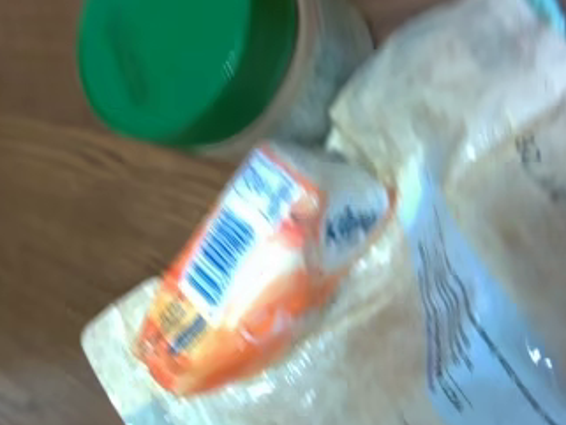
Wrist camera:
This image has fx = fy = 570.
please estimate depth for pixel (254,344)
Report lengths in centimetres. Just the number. 15.6
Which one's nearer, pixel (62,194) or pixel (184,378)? pixel (184,378)
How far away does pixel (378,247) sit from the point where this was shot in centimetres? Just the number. 16.7
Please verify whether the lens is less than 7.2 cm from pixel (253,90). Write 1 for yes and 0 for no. 0
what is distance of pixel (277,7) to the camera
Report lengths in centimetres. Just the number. 15.3
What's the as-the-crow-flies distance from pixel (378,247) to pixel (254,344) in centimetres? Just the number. 4.4
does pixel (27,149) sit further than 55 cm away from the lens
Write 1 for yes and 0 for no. 0
